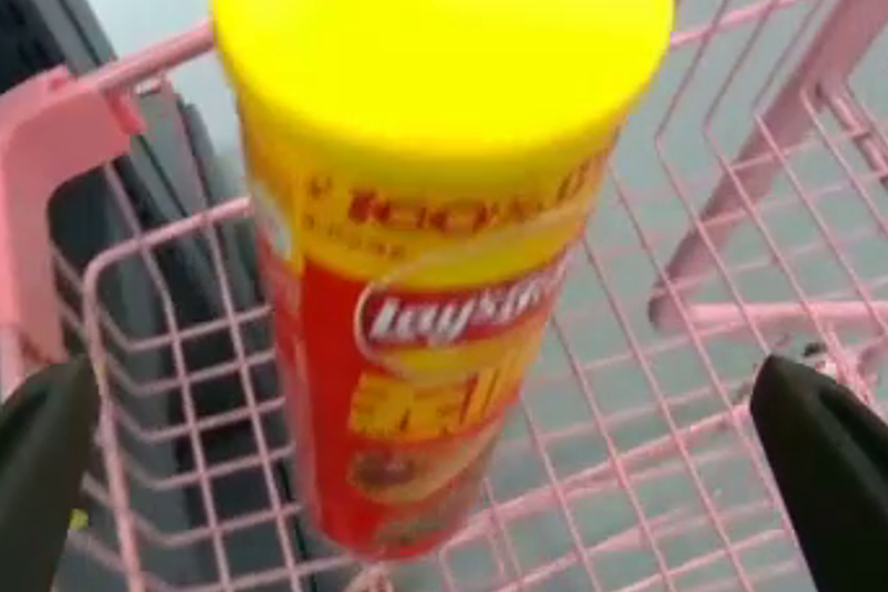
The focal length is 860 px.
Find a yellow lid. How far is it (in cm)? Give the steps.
Location: (419, 53)
Opposite edges: (224, 55), (660, 55)
Size in the image = 660 - 224 = 436 px
True size ~ 6.2 cm
Distance = focal length * true size / size in the image = 860 * 6.2 / 436 = 12.2 cm
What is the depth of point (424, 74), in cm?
11.9
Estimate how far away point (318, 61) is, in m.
0.119
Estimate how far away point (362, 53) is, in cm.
12.0
